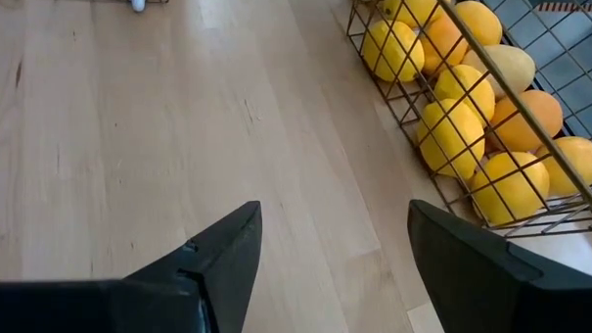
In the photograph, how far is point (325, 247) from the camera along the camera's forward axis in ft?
0.814

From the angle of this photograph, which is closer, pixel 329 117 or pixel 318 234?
pixel 318 234

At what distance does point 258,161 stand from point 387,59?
159 millimetres

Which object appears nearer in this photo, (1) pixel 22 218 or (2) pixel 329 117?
(1) pixel 22 218

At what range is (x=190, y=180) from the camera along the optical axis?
24.4cm

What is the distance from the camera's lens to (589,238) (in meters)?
0.314

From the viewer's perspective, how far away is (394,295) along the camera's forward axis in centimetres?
24.6

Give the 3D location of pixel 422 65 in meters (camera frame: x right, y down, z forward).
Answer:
(0.122, -0.098, 0.303)

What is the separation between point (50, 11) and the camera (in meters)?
0.277

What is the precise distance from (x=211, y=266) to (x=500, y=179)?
260 mm

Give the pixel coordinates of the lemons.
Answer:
[458, 106]

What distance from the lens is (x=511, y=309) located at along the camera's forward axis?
5.9 cm

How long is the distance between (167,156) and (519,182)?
0.931 feet

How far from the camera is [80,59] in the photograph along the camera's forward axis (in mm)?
264

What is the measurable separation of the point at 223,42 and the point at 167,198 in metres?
0.160

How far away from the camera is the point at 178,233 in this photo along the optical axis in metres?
0.227

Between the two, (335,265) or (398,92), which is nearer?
(335,265)

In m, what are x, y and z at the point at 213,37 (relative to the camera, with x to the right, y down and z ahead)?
(-0.079, -0.123, 0.305)
